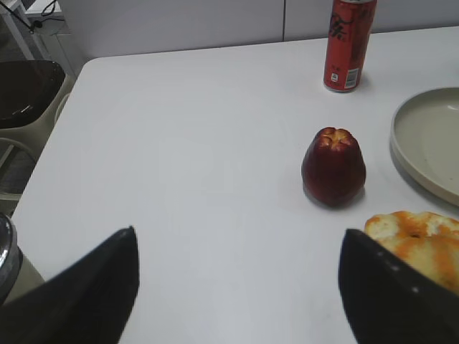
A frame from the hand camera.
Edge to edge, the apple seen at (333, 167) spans 7 cm.
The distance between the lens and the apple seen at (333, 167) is 37 cm.
